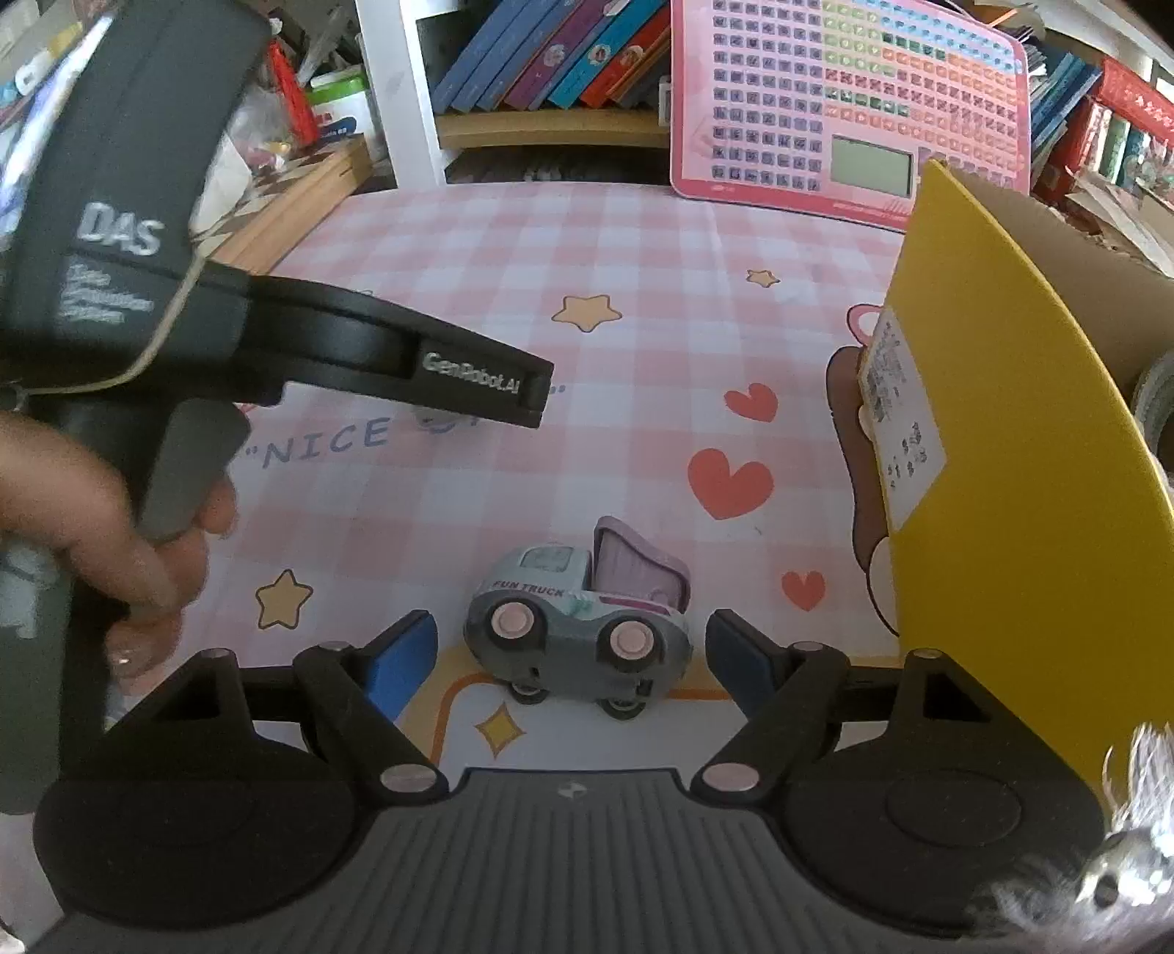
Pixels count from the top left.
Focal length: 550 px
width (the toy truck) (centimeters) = 5.8
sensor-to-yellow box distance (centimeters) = 9.9
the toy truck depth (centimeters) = 13.4
